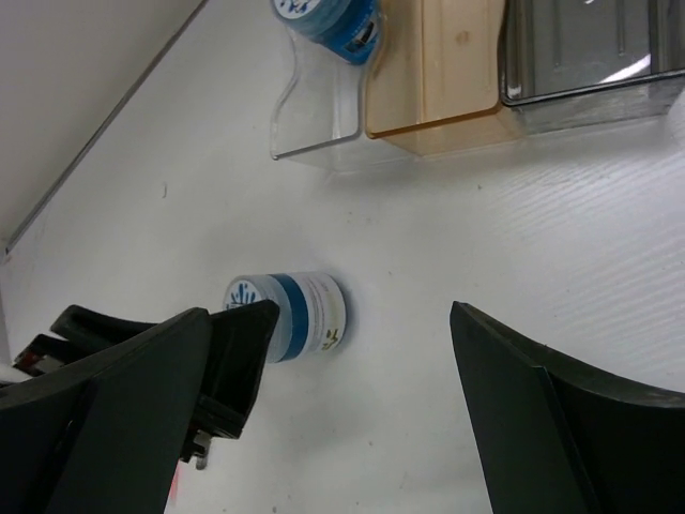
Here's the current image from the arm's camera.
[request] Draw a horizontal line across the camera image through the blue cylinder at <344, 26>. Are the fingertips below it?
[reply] yes
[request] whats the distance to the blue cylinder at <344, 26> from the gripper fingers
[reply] 0.214 m
